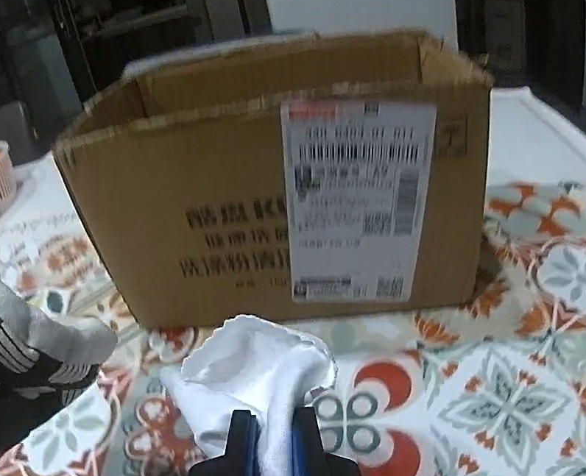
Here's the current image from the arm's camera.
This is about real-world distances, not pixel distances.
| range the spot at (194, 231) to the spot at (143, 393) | 0.11 m |
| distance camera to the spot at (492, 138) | 0.49 m |
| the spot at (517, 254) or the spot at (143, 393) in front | the spot at (143, 393) |
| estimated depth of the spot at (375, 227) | 0.25 m |
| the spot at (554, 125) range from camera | 0.51 m |
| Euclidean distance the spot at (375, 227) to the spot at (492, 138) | 0.32 m |
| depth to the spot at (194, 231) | 0.25 m |
